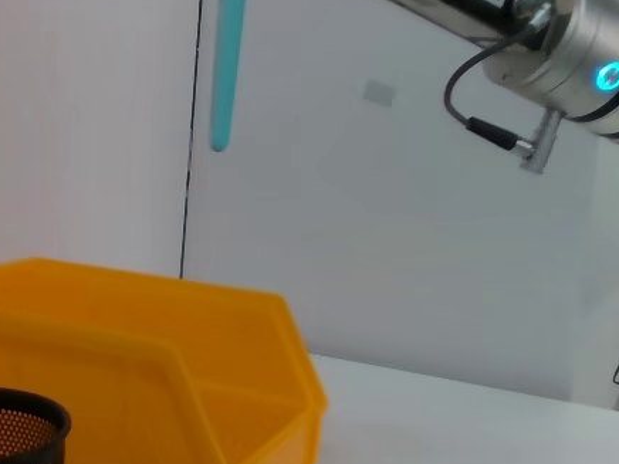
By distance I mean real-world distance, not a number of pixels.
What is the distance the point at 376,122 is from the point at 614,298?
1562mm

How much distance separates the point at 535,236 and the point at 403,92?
0.179 m

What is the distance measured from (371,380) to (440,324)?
0.100 metres

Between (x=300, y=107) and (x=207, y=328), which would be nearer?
(x=207, y=328)

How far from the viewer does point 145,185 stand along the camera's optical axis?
81.7cm

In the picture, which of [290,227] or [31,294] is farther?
[290,227]

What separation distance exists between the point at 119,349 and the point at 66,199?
334 mm

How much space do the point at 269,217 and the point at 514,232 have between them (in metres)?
0.240

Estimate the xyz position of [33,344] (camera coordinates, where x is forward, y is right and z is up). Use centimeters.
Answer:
(41.3, -13.1, -5.3)

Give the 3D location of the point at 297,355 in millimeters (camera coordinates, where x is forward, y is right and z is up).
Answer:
(508, -7, -72)

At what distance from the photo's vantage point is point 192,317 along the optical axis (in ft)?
1.703

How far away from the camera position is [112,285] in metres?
0.533

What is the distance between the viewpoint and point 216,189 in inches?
34.86

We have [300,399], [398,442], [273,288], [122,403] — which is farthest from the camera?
[273,288]

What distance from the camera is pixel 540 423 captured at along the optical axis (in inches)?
27.11

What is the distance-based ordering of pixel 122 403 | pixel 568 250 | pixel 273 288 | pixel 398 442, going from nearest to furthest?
1. pixel 122 403
2. pixel 398 442
3. pixel 568 250
4. pixel 273 288

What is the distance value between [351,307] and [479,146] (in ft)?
0.645

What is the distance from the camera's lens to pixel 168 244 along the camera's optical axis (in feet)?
2.868

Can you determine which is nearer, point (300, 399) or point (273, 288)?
point (300, 399)

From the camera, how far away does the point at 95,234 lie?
748 mm

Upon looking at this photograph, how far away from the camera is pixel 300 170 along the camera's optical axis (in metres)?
0.853

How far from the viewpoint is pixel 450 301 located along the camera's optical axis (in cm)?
81.2

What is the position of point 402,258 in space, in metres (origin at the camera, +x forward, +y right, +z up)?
(0.825, 0.088, -0.026)
